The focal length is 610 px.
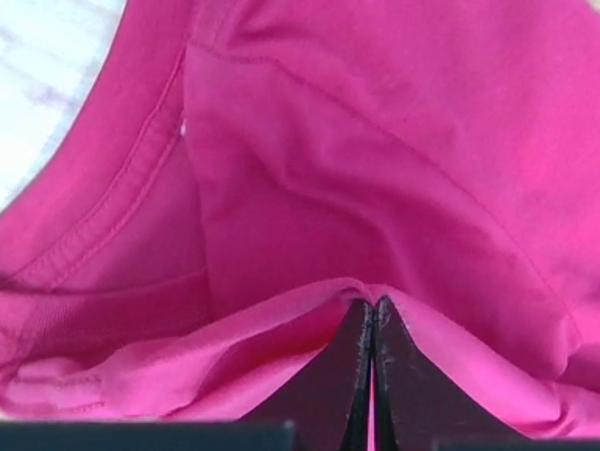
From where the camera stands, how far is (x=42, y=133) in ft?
0.642

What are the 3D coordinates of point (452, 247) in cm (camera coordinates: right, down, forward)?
(6.2, 0.9, 24.3)

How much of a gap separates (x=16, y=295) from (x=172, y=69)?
0.303 ft

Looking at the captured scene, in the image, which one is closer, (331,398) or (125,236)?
(331,398)

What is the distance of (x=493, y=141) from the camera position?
0.751 feet

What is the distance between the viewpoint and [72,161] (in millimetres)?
201

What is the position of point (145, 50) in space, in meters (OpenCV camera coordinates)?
(-0.046, -0.053, 0.190)

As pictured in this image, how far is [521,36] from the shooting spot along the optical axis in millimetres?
211

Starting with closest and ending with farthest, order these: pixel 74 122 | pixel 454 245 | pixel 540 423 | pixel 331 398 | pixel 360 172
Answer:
pixel 331 398
pixel 74 122
pixel 360 172
pixel 454 245
pixel 540 423

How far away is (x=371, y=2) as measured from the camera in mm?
198

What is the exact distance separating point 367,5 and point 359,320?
0.118 meters

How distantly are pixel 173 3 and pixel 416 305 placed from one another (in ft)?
0.449

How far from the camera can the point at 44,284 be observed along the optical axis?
21.6cm

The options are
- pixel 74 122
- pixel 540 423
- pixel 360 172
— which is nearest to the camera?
pixel 74 122

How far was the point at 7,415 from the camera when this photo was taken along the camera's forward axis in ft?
0.778

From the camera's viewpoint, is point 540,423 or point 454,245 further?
point 540,423

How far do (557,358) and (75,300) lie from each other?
0.666ft

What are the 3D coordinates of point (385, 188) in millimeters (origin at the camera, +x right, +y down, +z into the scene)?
(32, -14, 225)

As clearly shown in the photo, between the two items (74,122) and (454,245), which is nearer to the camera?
(74,122)

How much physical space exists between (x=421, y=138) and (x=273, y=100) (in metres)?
0.057

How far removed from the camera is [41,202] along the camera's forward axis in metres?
0.205

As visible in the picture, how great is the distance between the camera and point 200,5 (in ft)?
0.618

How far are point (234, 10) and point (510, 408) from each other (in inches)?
7.71
